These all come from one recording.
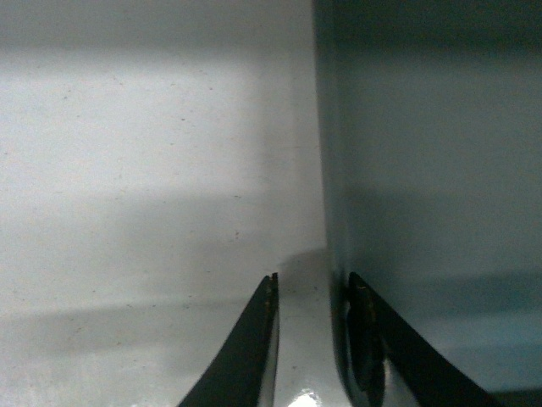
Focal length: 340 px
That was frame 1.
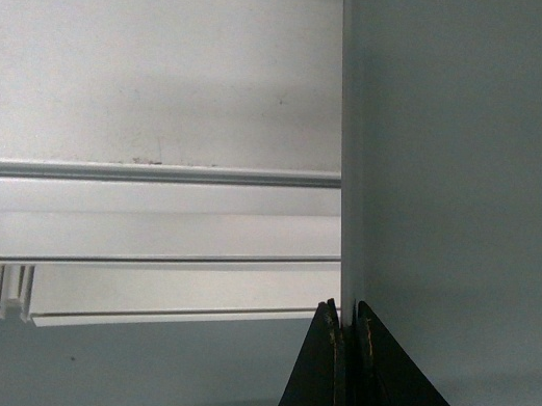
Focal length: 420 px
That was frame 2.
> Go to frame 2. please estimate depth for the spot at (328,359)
~75 millimetres
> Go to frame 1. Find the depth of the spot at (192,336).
~104 millimetres
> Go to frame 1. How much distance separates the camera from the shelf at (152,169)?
~110 millimetres
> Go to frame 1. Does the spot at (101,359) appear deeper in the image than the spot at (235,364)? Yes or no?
yes
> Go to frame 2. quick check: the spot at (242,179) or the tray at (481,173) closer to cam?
the tray at (481,173)
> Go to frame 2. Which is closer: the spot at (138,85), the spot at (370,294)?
the spot at (370,294)
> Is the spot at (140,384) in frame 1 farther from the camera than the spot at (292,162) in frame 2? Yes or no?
no
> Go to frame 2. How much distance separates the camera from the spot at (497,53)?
~129 millimetres
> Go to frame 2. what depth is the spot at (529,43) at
~132 millimetres
